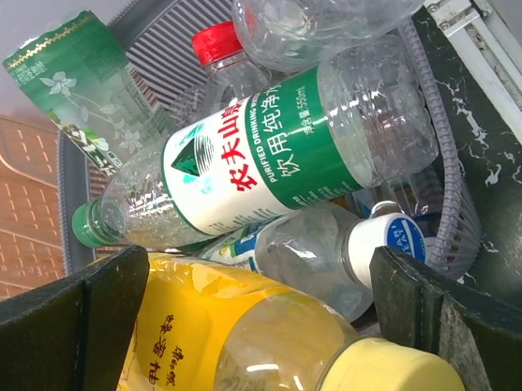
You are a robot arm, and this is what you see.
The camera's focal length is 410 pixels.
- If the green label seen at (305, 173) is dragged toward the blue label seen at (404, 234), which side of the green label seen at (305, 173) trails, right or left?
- Left.
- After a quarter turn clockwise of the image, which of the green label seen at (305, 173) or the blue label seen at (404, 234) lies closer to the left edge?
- The blue label.
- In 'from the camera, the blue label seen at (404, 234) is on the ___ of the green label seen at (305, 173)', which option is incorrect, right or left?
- Left.
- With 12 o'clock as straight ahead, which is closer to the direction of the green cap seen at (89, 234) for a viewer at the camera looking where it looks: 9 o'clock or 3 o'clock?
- 9 o'clock.
